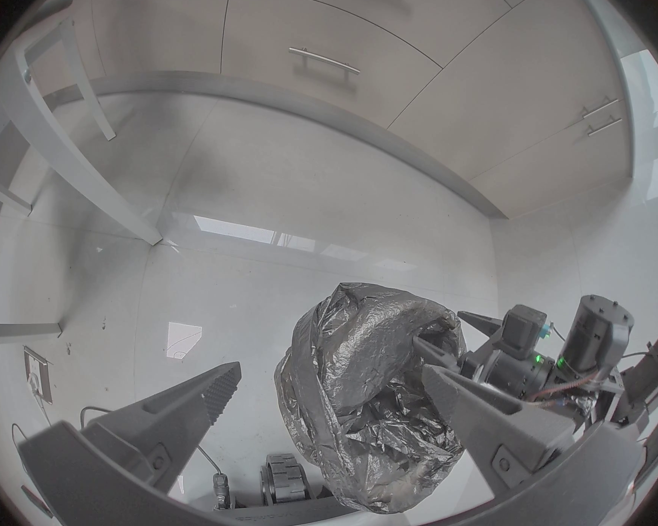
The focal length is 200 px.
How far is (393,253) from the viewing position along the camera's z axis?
53.0cm

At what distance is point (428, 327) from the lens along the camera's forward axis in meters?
0.221

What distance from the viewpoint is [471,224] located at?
2.499ft

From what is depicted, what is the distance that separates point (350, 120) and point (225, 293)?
579 millimetres

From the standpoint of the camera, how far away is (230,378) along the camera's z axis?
0.265ft

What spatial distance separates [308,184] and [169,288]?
0.389 m

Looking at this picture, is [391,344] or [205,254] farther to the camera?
[205,254]

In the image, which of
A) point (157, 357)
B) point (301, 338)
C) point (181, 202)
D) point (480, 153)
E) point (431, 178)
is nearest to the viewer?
point (301, 338)

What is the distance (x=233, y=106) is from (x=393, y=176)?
53.4 cm

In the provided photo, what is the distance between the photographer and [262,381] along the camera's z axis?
335 mm

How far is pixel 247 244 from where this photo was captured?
383 millimetres

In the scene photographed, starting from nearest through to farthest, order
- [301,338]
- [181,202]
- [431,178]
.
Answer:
[301,338]
[181,202]
[431,178]

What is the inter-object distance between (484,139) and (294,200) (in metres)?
0.573

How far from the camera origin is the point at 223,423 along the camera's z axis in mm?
282

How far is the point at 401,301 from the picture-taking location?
192 millimetres

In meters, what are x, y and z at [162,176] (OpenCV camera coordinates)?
(-0.373, -0.199, 0.334)

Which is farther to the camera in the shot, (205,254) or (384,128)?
(384,128)

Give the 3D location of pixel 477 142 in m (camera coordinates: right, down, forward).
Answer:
(0.435, -0.359, 0.434)

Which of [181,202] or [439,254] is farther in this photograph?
[439,254]

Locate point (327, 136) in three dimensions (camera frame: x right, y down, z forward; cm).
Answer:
(-0.4, -38.1, 53.1)

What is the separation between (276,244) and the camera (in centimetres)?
40.8

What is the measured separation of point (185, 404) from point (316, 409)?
4.77 inches

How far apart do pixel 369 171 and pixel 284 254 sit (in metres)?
0.373
